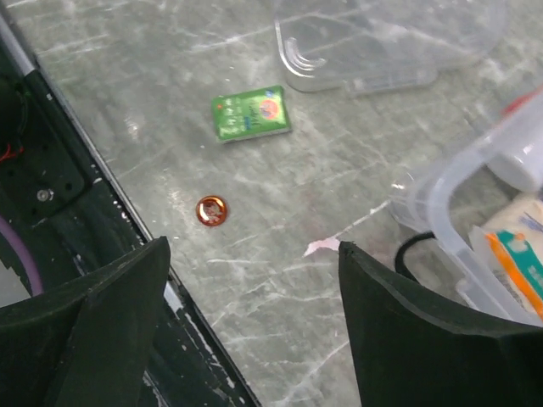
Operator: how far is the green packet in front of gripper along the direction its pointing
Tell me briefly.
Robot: Around 15.6 cm to go.
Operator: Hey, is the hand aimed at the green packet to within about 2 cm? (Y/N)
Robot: N
